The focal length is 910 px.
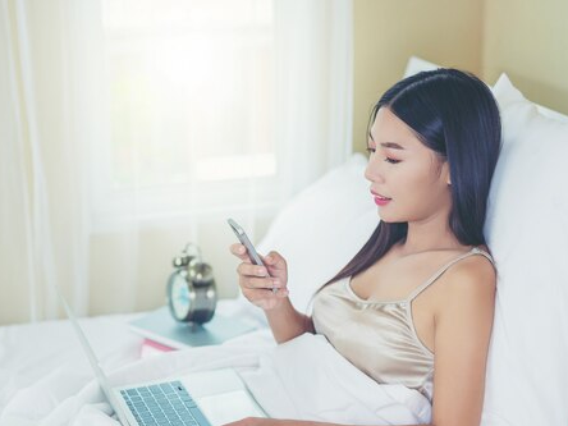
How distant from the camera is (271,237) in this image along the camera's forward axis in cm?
235

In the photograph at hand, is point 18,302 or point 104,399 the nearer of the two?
point 104,399

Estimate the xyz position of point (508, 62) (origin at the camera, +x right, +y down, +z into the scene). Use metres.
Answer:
(0.60, -0.40, 2.45)

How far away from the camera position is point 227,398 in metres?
1.73

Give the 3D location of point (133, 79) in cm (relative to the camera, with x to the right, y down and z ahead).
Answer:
(-40, -36, 244)

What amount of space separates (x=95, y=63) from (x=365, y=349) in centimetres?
117

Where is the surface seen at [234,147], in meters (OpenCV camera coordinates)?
(-0.14, -0.18, 2.56)

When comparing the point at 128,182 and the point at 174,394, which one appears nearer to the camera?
the point at 174,394

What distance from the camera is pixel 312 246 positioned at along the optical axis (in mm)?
2163

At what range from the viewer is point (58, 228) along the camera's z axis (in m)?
2.48

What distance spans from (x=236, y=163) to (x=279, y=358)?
35.9 inches

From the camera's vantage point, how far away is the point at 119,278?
2.55 m

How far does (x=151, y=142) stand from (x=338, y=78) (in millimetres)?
547

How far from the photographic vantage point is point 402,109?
63.6 inches

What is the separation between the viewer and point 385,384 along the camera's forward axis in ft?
5.29

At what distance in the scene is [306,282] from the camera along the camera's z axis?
2.10 metres

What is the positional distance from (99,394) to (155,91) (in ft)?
3.27

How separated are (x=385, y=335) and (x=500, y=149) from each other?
1.37 ft

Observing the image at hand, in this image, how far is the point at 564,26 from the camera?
2.10 m

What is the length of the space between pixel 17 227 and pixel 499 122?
1360 mm
